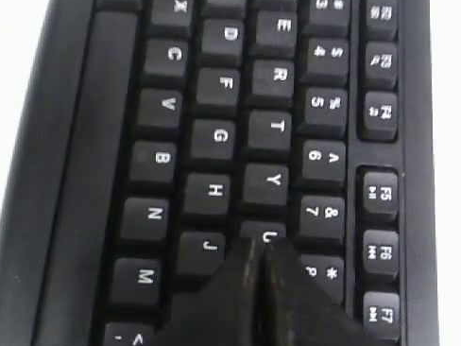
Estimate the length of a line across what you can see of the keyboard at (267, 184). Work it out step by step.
Actual span ≈ 14.1 cm
Edge pixels: (8, 184), (433, 184)
Span in the image = 433 - 8 = 425 px
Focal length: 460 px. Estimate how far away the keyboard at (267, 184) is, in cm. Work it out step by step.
Distance = focal length · actual span / span in the image = 460 · 14.1 / 425 = 15.3 cm
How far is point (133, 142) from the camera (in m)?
0.16
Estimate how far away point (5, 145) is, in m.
0.17
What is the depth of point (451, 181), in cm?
17.4
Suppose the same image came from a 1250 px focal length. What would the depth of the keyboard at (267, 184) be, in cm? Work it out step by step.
Distance = focal length · actual span / span in the image = 1250 · 14.1 / 425 = 41.5 cm
